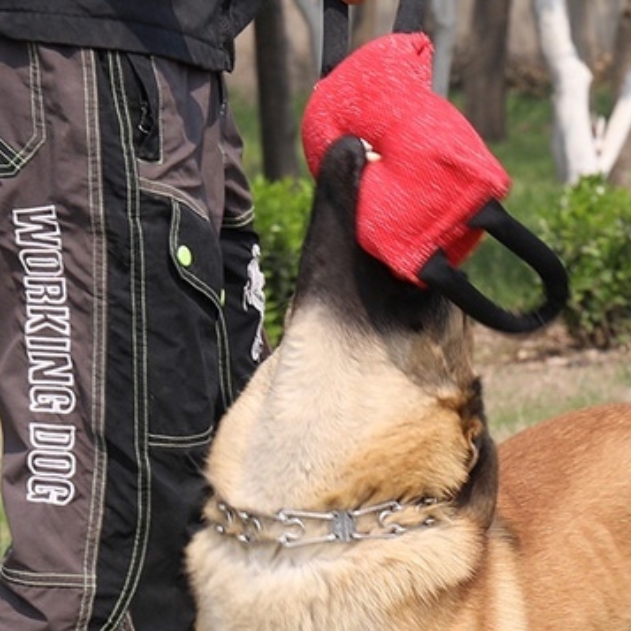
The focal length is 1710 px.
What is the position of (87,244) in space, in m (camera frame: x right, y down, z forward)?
(-0.33, -0.10, 2.47)

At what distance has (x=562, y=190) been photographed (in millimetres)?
9480

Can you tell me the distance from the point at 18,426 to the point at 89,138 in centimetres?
42

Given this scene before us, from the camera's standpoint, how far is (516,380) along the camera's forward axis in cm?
798

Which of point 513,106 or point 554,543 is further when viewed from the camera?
point 513,106

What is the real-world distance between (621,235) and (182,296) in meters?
6.44

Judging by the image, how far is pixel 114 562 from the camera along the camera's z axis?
99.7 inches

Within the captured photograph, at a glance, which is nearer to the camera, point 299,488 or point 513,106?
point 299,488

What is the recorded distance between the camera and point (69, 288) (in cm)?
247

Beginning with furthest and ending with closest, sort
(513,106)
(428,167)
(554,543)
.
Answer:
(513,106), (554,543), (428,167)

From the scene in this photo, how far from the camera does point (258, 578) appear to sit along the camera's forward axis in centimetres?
243

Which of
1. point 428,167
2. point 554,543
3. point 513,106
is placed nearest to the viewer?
point 428,167

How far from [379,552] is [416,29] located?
0.75 metres

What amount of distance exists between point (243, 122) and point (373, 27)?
29.8 ft

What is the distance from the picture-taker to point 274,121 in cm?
1112

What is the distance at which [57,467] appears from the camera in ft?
8.17

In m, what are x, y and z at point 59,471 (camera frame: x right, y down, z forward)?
(-0.37, 0.22, 2.49)

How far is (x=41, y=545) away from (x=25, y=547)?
0.08ft

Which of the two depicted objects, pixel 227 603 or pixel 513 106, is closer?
pixel 227 603

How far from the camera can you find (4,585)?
254cm

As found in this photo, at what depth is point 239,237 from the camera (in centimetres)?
292

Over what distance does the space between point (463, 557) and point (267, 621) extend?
29 cm

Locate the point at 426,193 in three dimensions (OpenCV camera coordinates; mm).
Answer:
(146, -160, 2248)
